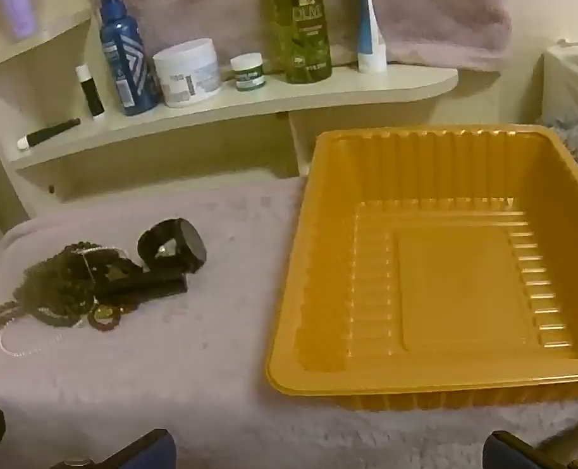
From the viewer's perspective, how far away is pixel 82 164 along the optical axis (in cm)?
59.8

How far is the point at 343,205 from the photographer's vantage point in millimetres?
388

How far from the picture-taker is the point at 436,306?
0.318 metres

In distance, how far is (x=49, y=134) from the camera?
50.9 centimetres

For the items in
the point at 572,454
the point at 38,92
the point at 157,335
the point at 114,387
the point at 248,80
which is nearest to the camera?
the point at 572,454

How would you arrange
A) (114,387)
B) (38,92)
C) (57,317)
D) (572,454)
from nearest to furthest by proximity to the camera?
(572,454) < (114,387) < (57,317) < (38,92)

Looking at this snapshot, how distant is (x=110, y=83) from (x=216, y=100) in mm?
153

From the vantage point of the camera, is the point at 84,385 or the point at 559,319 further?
the point at 84,385

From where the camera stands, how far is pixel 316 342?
266 mm

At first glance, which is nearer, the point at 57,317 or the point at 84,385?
the point at 84,385

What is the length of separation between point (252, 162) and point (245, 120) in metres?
0.051

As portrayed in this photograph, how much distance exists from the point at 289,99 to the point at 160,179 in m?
0.220

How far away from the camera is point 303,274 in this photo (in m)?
0.282

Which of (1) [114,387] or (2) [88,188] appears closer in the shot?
(1) [114,387]

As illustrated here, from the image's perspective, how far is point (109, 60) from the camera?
0.447 meters

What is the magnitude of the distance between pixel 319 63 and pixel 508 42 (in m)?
0.200

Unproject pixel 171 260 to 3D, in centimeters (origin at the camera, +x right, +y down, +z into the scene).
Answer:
(-9.9, 2.0, 38.9)

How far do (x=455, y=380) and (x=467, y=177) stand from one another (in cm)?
24.7

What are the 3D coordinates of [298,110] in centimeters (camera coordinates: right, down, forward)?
(0.7, -11.9, 44.2)

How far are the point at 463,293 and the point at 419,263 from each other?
0.046m

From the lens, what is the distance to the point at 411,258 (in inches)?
14.21

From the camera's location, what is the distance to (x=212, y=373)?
0.995 ft

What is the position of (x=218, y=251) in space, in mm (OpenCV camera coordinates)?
(-62, 14, 412)
